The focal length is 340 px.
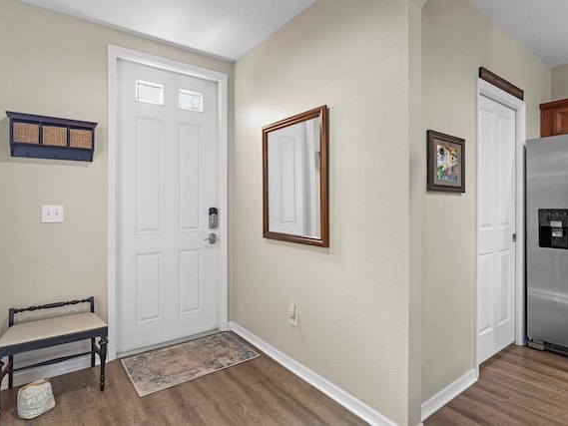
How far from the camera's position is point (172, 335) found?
3.12 metres

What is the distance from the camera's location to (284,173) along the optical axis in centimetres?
268

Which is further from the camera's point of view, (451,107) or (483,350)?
(483,350)

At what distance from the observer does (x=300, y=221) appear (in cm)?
251

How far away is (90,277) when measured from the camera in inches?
106

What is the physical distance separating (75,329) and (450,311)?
7.97 ft

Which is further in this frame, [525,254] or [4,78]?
[525,254]

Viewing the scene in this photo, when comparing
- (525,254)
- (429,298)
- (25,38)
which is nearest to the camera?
(429,298)

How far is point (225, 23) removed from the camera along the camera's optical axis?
2.65 metres

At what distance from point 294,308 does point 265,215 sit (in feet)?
2.62

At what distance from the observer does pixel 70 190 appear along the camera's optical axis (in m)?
2.59

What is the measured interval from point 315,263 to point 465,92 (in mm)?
1550

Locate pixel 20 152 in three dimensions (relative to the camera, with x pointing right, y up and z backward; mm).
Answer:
(-1784, 413, -2382)

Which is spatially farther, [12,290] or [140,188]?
[140,188]

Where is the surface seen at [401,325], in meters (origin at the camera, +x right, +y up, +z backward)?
(0.63, -0.60, -1.81)

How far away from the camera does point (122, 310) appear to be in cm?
288

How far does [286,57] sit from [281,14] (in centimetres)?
29

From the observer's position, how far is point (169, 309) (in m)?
3.11

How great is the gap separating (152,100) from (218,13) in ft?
3.12

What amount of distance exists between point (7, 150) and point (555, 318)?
4.38 meters

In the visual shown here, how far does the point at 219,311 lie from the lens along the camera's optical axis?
339 centimetres

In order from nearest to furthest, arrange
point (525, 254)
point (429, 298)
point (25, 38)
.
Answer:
point (429, 298) → point (25, 38) → point (525, 254)

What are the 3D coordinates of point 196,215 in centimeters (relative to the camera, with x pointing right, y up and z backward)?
(-82, -3, -323)
